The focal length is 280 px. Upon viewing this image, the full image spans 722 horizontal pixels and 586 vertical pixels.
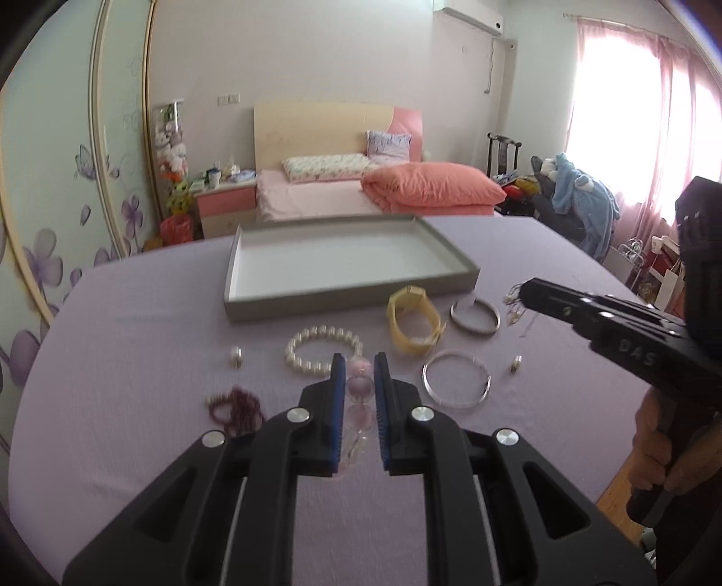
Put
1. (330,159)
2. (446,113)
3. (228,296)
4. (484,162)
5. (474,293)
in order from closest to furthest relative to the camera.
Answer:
(228,296) < (474,293) < (330,159) < (446,113) < (484,162)

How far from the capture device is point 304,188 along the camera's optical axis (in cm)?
164.6

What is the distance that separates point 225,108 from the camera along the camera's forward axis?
1.594 meters

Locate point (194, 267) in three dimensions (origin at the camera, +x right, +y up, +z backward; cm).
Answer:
(-26.0, 4.3, -37.9)

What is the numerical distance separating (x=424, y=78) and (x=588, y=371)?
2757 millimetres

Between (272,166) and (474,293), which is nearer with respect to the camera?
(474,293)

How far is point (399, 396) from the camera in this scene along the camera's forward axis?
85 mm

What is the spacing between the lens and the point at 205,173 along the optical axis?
178.6cm

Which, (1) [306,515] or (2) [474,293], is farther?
(2) [474,293]

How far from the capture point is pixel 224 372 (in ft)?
0.787

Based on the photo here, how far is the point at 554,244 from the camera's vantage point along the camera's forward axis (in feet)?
1.884

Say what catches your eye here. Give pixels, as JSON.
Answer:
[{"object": "thin silver bangle", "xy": [456, 380]}, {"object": "pink bead bracelet", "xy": [360, 386]}]

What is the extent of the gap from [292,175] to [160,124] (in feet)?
3.722

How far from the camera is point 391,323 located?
0.286m

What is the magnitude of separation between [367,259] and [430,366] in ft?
0.675

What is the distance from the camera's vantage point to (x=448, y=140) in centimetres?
246.5

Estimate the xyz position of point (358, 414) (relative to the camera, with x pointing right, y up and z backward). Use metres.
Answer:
(-0.001, -0.049, -0.104)

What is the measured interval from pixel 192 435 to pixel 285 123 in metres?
2.222
